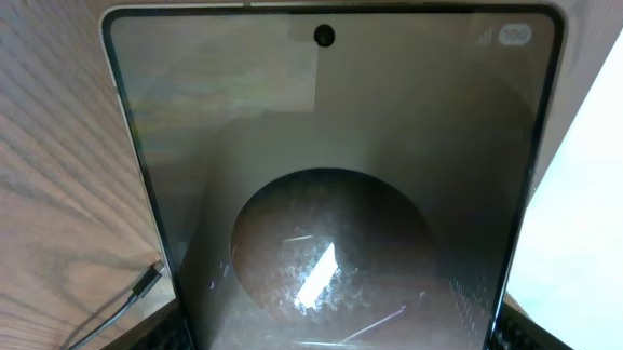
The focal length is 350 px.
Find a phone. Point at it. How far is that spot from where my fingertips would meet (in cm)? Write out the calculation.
Where the fingertips would meet: pixel (344, 319), depth ≈ 9.5 cm
Phone: pixel (337, 123), depth ≈ 6.5 cm
Forward = object depth − fingertip depth = 6.5 − 9.5 = -3.0 cm
Right of the fingertips ≈ -0.1 cm
Down from the fingertips ≈ -4.7 cm
Total distance = √(forward² + right² + down²) = √((-3.0)² + (-0.1)² + (-4.7)²) = 5.6 cm
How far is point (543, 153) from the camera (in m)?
0.573
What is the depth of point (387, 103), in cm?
6.3
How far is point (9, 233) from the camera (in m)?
0.202
